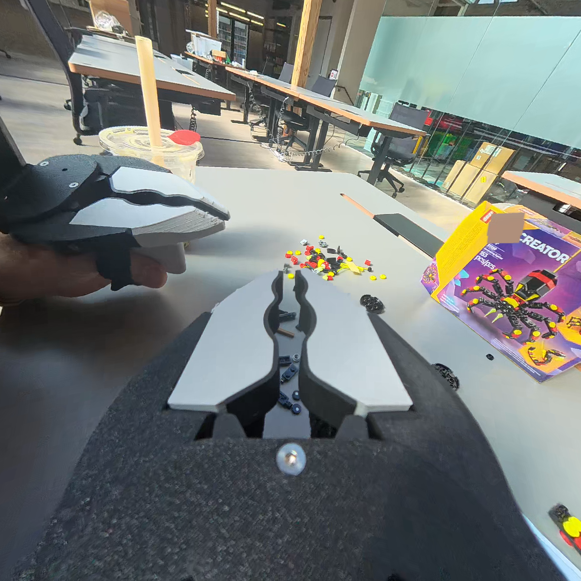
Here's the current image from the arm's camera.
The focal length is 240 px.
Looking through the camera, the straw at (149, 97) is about 23 cm away.
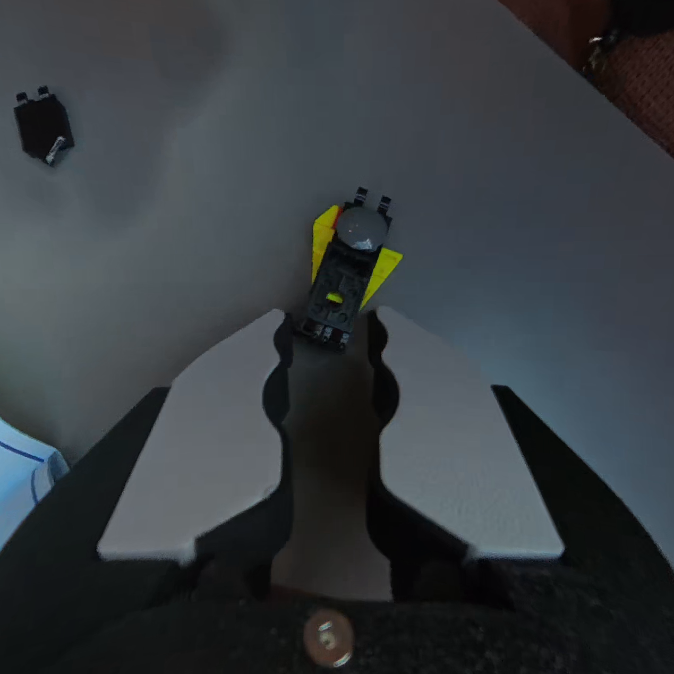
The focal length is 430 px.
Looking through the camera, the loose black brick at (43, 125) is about 15 cm away.
